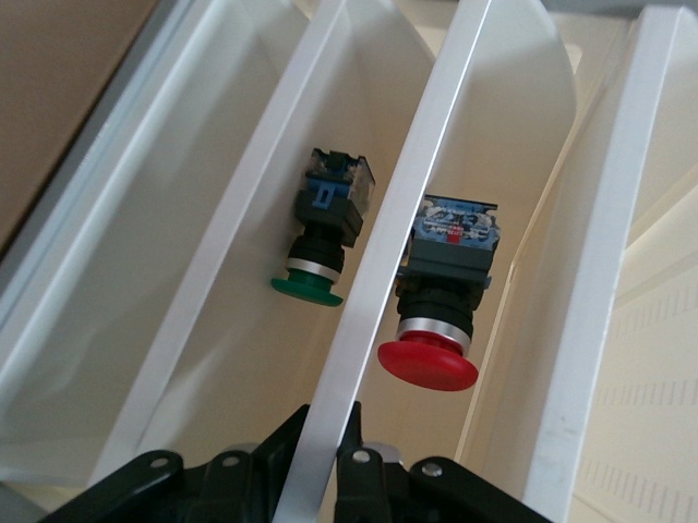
Q1. How far does the surface at <100, 40> sit from the surface at <527, 48>? Use inches. Just the number.
A1. 7.5

Q2. Determine the distance from the green-capped button at <316, 257> to the surface at <569, 270>. Use inches. Just the number.
A2. 4.4

Q3. Let me know whether the green-capped button at <316, 257> is farther from the camera than 4 inches. Yes or no?
A3. yes

Q4. Straight-line distance, the surface at <460, 53> to the surface at <285, 361>? Use inches. Just the number.
A4. 7.1

Q5. Could you estimate how far the surface at <527, 48> is from the camera? Use inches. Just the number.
A5. 7.3

Q6. Let me know the depth of the surface at <569, 270>. Use inches. Just the number.
A6. 5.7

Q7. closer one? the surface at <665, 221> / the surface at <460, 53>
A7. surface at <460, 53>

